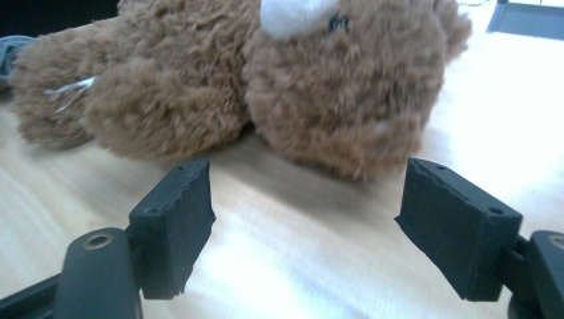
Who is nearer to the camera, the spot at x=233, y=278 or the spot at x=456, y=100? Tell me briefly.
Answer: Looks like the spot at x=233, y=278.
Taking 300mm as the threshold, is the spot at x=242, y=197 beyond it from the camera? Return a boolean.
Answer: false
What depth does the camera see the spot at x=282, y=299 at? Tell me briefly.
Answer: The camera is 135mm from the spot at x=282, y=299.
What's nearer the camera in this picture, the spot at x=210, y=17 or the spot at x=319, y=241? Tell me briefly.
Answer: Going with the spot at x=319, y=241.
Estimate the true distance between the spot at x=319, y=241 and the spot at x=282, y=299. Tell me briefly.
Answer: roughly 38mm
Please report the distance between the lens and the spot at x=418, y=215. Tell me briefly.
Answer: 88mm, roughly.
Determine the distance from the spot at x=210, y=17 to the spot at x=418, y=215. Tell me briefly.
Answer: Best guess: 174mm.
